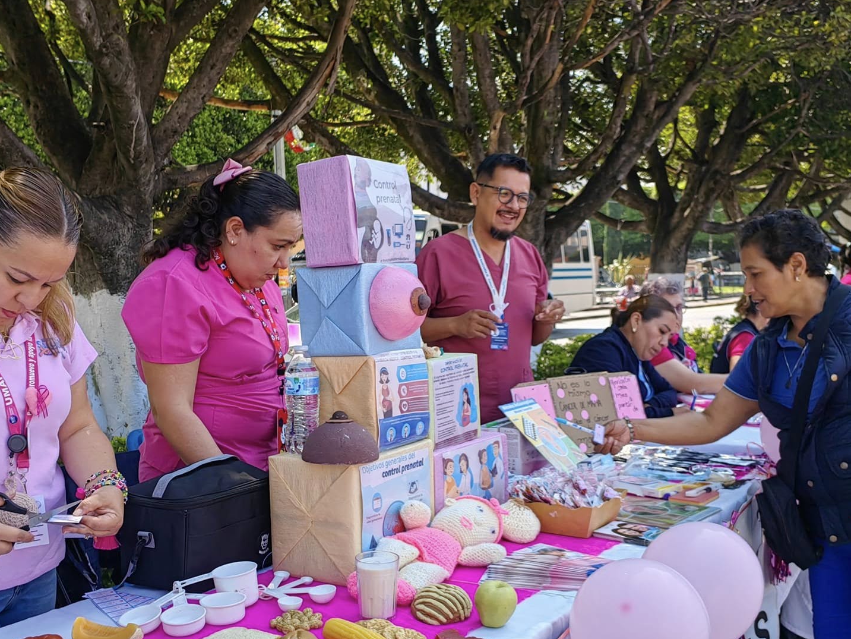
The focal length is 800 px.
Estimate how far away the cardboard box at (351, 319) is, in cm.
219.9
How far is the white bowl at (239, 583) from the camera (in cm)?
192.2
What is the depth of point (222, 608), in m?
1.829
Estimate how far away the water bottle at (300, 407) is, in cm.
218.0
